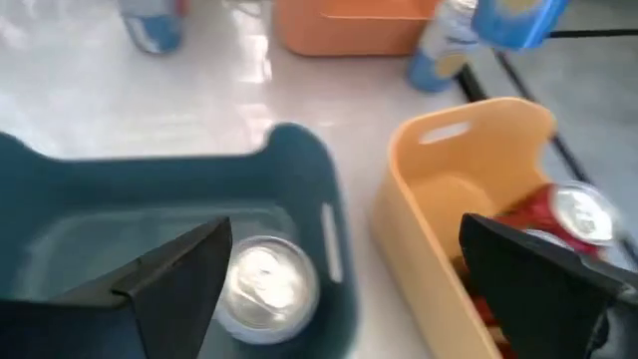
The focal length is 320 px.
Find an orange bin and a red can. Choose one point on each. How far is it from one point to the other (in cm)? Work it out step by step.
Orange bin: at (466, 149), depth ~ 34.8 cm
Red can: at (565, 209), depth ~ 24.9 cm
Offset in the image plane ~ 6.5 cm
Depth offset = 34.8 - 24.9 = 9.9 cm
Distance = sqrt(offset in the image plane**2 + depth offset**2) = sqrt(6.5**2 + 9.9**2) = 11.8 cm
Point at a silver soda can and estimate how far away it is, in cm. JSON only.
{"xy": [269, 299], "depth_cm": 18.2}
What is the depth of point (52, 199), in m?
0.294
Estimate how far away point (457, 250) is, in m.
0.351
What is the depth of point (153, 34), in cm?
39.9
